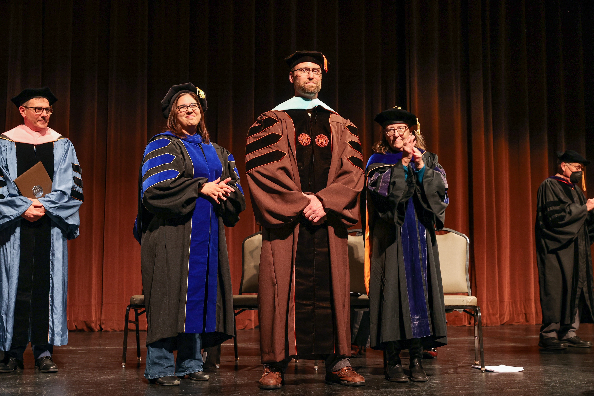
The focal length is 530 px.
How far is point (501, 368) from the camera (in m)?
3.455
